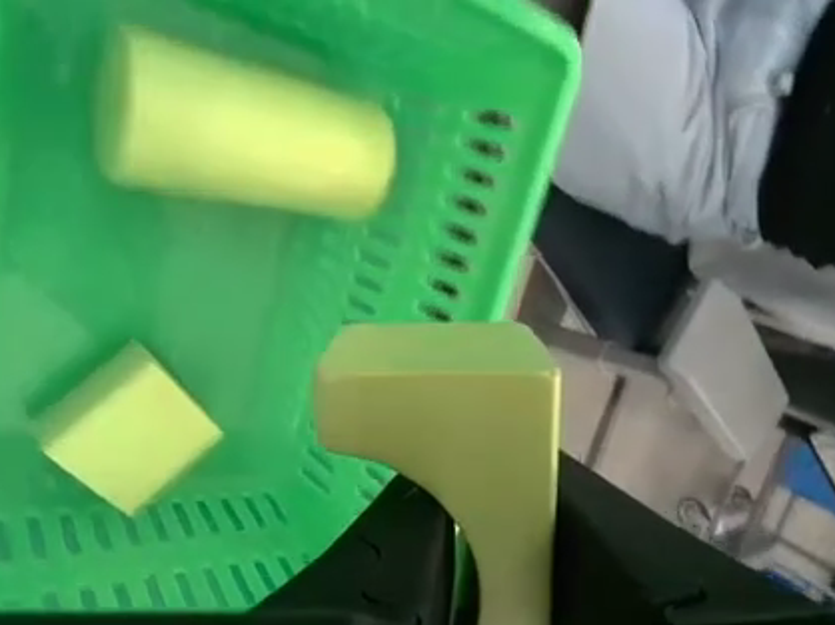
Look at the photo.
1. After rotating the image 360 degrees, does the yellow cube at (x=126, y=424) appear to the left of the yellow arch block at (x=452, y=408)?
yes
2. Spin the picture a full turn in its own plane. Which side of the yellow cylinder at (x=246, y=146) is the yellow arch block at (x=452, y=408) on then, right or left?
right
3. Does the yellow cube at (x=126, y=424) miss out on being the less distant of it and the yellow arch block at (x=452, y=408) from the lens?
yes
4. In a left-to-right mirrored copy of this picture, which half holds the yellow cylinder at (x=246, y=146): left or right?
right
5. Dragging both straight at the camera, does the yellow cube at (x=126, y=424) reach it before the yellow arch block at (x=452, y=408)?
no
